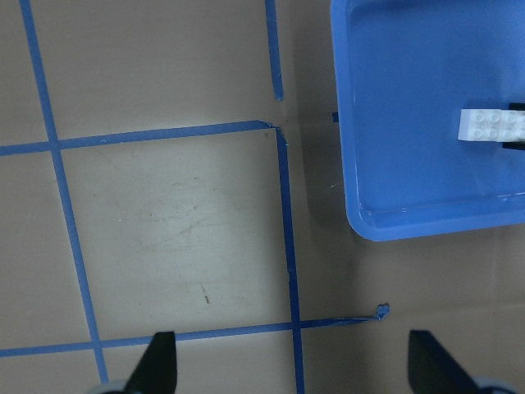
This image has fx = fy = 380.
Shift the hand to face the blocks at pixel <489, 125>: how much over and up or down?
215 mm to the right / 106 mm up
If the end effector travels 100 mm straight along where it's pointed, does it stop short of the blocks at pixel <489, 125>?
Yes
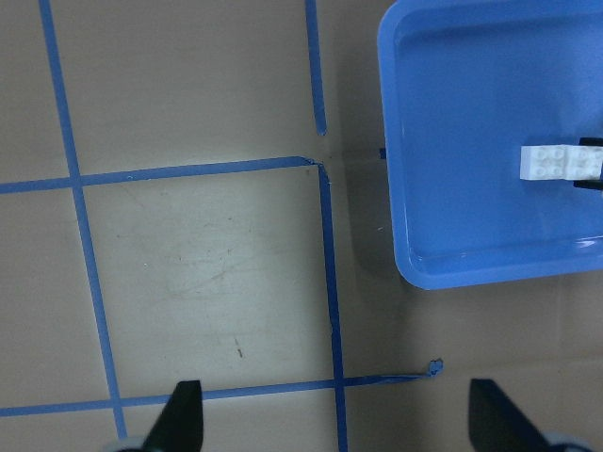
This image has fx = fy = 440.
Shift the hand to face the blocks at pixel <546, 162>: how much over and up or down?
213 mm to the right / 90 mm up
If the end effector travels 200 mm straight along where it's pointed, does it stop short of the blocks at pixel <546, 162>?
Yes
